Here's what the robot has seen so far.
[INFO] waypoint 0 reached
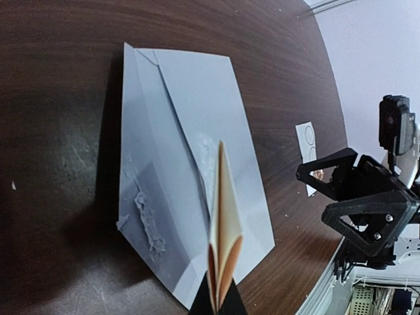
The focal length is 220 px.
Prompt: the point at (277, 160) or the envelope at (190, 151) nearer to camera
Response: The envelope at (190, 151)

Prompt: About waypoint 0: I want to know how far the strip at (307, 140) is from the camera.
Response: Around 34.1 centimetres

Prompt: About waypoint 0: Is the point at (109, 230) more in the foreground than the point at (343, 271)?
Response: Yes

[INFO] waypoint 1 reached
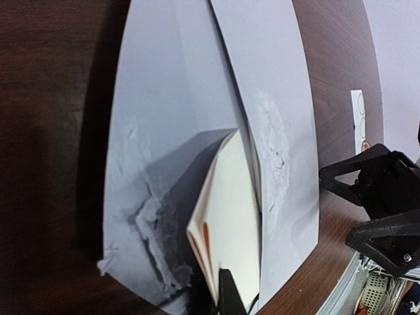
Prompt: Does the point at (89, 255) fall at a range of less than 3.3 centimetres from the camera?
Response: No

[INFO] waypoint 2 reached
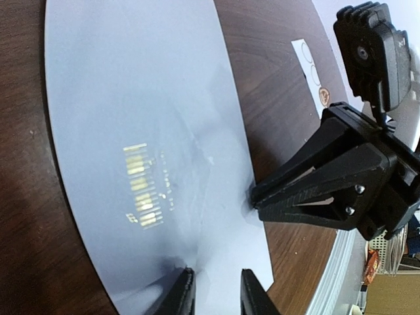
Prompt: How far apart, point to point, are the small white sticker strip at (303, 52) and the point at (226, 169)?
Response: Around 25.3 centimetres

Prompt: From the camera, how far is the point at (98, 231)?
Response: Around 7.3 centimetres

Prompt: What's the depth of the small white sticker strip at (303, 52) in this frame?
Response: Around 27.6 centimetres

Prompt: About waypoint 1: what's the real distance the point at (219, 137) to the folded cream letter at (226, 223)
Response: Around 3.9 centimetres

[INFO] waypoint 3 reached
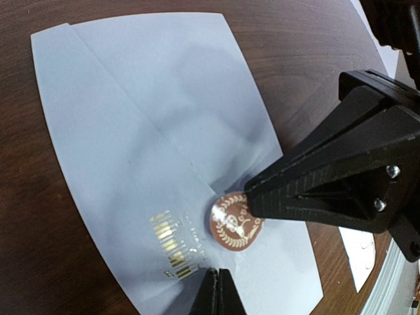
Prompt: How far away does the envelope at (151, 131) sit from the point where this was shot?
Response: Around 9.1 centimetres

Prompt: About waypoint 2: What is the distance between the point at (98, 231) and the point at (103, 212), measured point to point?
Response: Around 0.8 centimetres

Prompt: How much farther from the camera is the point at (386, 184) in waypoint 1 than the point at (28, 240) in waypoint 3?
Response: 11.1 centimetres

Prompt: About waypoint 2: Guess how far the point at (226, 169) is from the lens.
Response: Around 12.9 centimetres

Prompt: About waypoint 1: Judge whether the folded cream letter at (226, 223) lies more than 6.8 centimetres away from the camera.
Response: Yes

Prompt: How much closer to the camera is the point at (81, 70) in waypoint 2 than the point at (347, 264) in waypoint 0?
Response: 41.4 centimetres

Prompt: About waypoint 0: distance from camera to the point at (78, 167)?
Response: Around 11.3 centimetres

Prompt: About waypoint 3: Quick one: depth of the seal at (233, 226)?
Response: Around 9.4 centimetres

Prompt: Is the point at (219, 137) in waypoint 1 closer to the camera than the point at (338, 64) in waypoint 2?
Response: Yes

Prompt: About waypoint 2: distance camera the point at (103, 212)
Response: Around 7.5 centimetres

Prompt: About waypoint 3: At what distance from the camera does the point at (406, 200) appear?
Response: Around 7.7 centimetres

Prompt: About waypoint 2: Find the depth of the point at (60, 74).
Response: Around 6.5 centimetres

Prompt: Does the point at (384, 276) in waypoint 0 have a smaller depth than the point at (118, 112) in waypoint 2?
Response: No

